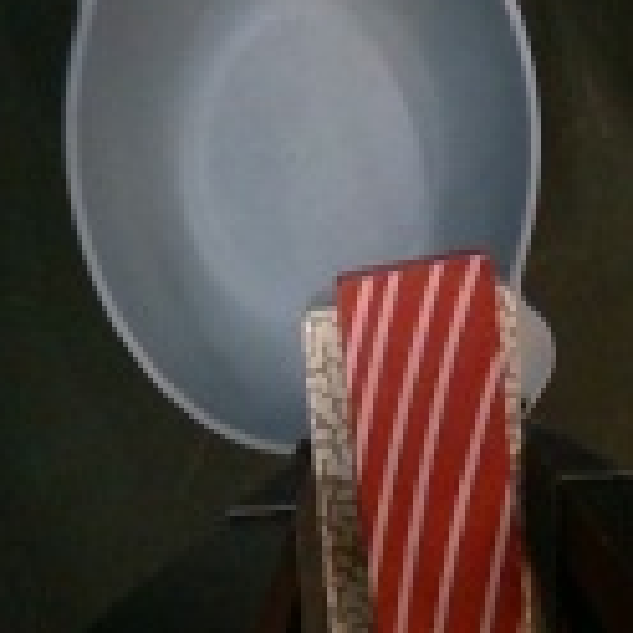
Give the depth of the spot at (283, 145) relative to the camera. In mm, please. roughly 235mm
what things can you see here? a pale blue bowl or pan, a red item with white stripes, and the gripper
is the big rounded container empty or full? empty
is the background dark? yes, it's dark
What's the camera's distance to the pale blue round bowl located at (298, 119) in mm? roughly 234mm
